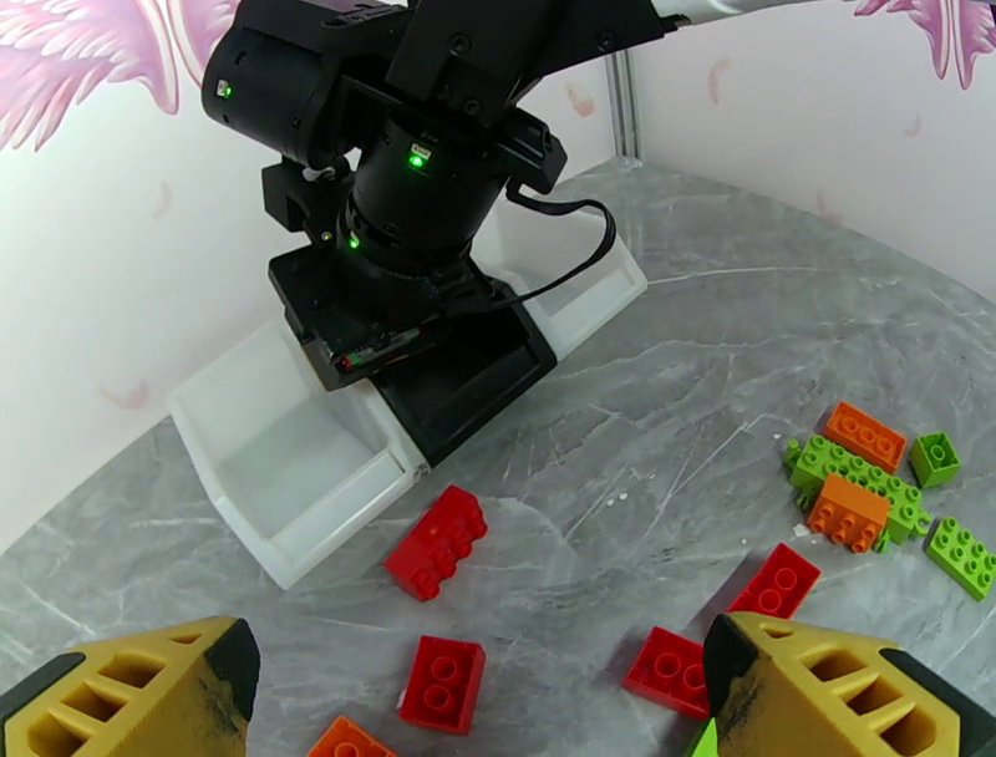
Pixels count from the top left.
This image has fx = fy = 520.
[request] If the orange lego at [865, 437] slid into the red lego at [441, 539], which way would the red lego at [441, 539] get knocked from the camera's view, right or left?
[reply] Left.
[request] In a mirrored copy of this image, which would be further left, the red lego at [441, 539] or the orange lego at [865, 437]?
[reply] The orange lego.
